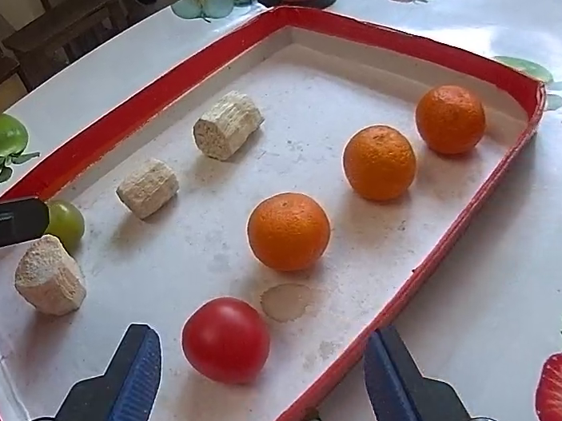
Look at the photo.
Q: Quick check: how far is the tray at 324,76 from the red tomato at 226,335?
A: 0.200 meters.
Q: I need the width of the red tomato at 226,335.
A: 0.032 meters.
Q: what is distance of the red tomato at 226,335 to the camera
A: 0.174 meters.
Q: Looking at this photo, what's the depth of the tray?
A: 0.313 meters.
